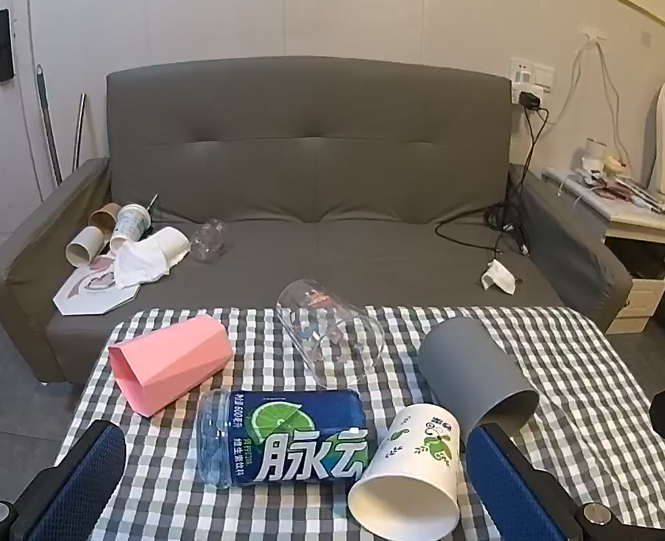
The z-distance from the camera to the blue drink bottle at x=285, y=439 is 9.4 inches.
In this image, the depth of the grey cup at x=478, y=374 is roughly 11.6 inches.
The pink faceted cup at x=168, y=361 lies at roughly 11.9 inches from the camera.
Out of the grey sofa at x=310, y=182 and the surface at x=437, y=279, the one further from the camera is the grey sofa at x=310, y=182.
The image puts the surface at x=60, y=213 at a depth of 32.9 inches.
